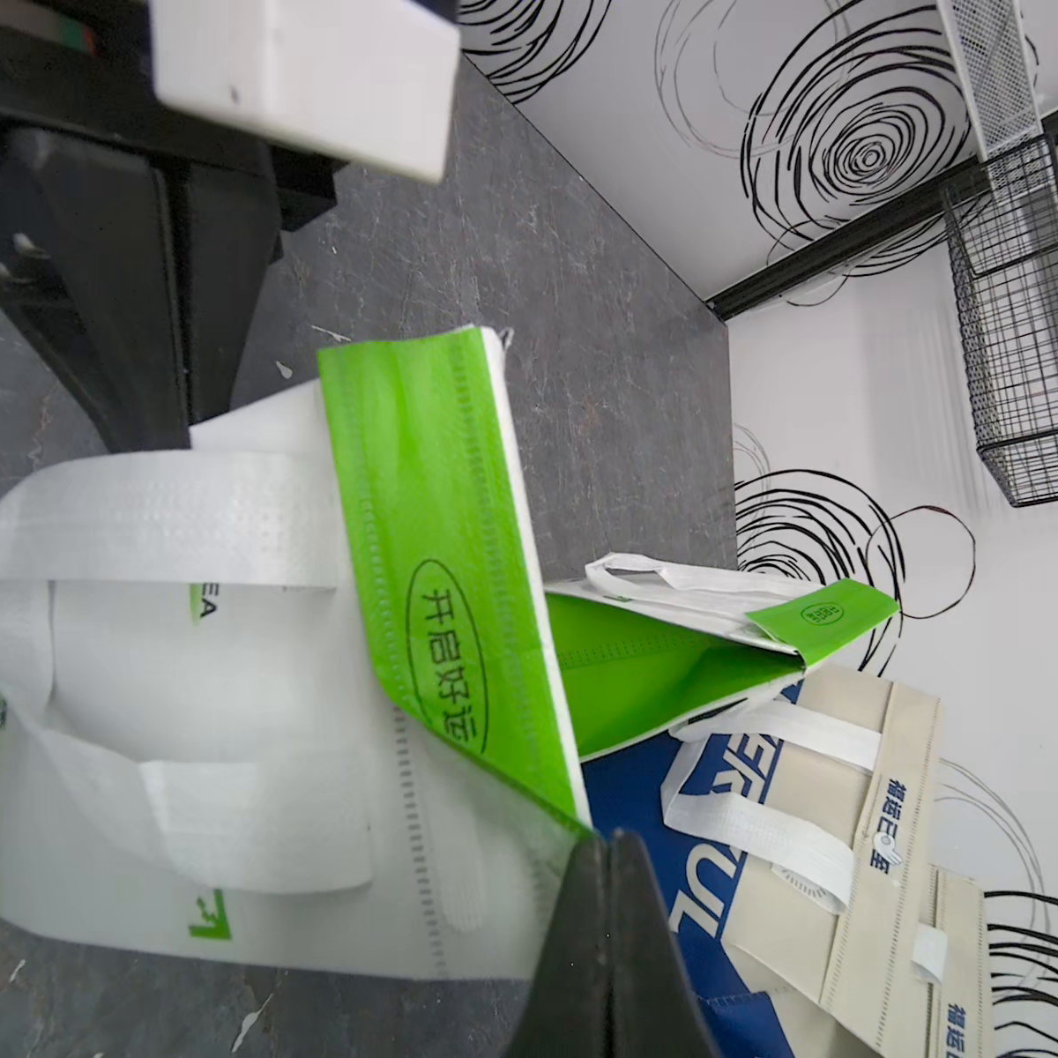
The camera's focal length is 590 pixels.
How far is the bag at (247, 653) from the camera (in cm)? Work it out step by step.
Real size ~ 12.1 cm
Edge pixels: (217, 418), (289, 965)
Size in the image = sqrt((289 - 217)**2 + (965 - 418)**2) = 552 px
Depth = focal length * real size / size in the image = 590 * 12.1 / 552 = 12.9 cm
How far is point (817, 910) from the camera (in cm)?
29.0
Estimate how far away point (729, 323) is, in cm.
92.6
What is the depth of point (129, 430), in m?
0.14
